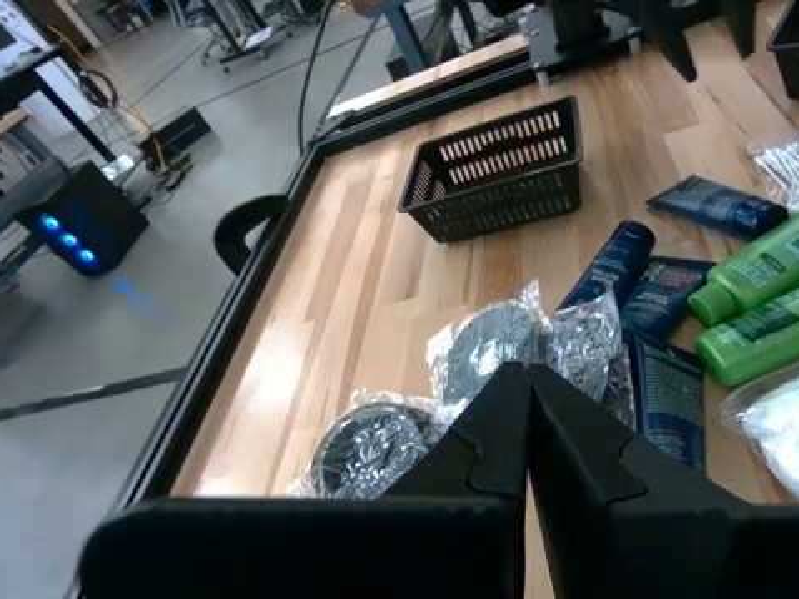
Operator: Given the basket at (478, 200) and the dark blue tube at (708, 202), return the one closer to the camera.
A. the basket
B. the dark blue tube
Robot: B
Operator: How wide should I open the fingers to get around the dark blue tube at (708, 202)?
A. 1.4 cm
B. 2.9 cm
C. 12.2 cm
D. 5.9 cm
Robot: B
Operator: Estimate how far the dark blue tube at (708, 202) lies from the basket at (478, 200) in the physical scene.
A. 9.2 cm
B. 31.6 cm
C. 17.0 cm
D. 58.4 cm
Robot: C
